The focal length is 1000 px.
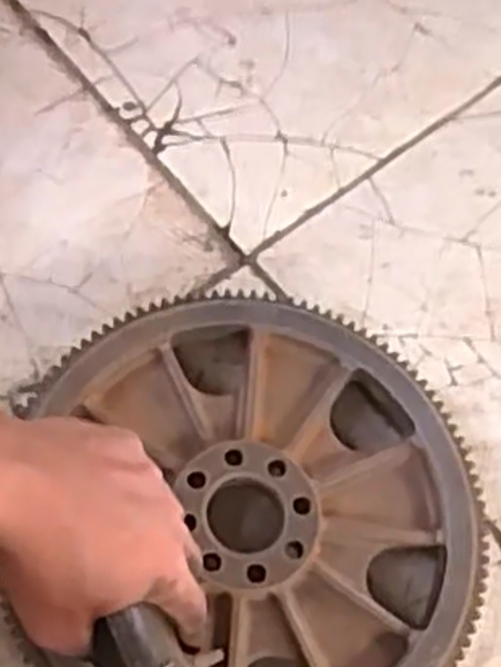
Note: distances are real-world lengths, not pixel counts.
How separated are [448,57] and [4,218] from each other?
16.11 inches

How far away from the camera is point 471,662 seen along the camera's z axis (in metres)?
0.683

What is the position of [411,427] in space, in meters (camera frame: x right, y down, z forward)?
(0.113, 0.066, 0.712)

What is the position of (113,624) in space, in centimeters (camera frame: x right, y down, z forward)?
(-5.9, 12.6, 42.6)

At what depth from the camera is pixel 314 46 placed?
0.880m

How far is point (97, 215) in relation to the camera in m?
0.782

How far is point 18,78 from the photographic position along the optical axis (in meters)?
0.823

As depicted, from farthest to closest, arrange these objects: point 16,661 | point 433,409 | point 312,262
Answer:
1. point 312,262
2. point 433,409
3. point 16,661

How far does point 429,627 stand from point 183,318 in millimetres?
261

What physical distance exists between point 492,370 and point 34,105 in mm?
424

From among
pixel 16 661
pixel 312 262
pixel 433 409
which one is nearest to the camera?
pixel 16 661

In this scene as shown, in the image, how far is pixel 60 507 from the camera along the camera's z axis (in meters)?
0.387

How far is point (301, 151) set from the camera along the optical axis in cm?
84.1

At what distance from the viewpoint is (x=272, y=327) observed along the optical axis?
713mm

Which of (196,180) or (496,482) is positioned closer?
(496,482)

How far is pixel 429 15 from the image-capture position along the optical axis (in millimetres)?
908

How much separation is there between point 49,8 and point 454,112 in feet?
1.201

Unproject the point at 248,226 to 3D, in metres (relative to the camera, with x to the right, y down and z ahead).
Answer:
(-0.003, -0.086, 0.805)

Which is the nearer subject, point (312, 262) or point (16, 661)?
point (16, 661)

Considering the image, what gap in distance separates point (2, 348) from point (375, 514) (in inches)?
11.61

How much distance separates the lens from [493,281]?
0.804 metres

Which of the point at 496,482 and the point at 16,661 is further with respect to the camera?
the point at 496,482

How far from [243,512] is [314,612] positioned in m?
0.085
